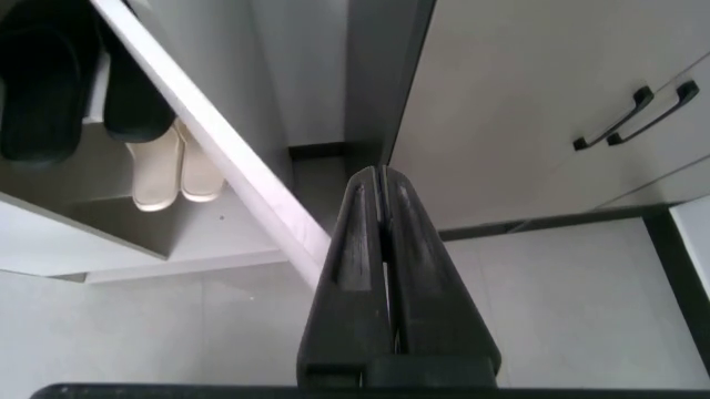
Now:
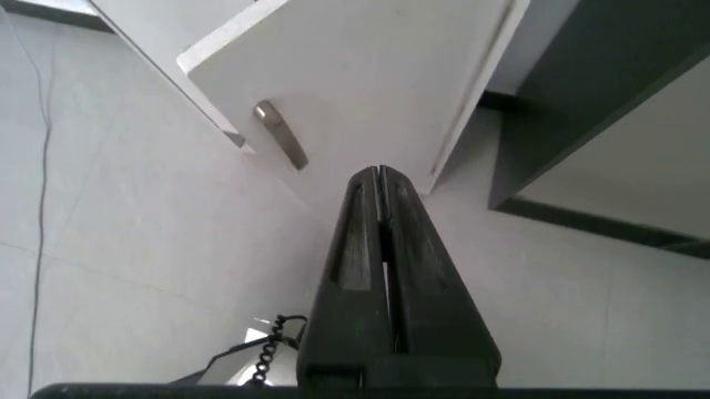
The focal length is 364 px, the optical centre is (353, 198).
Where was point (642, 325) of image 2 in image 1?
[520, 313]
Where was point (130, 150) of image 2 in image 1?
out of view
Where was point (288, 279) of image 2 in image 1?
out of view
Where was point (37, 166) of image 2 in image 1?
out of view
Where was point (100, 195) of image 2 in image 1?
out of view
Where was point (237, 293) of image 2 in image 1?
out of view
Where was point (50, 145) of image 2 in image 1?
out of view
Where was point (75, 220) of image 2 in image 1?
out of view
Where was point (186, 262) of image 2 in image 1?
out of view
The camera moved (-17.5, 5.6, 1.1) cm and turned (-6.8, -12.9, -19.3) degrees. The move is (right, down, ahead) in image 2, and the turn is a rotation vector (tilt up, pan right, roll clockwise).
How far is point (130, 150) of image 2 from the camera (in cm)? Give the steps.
In image 1: out of view, so can't triangulate
Depth: about 114.5 cm
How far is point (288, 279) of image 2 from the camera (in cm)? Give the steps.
In image 1: out of view, so can't triangulate
Depth: about 105.4 cm
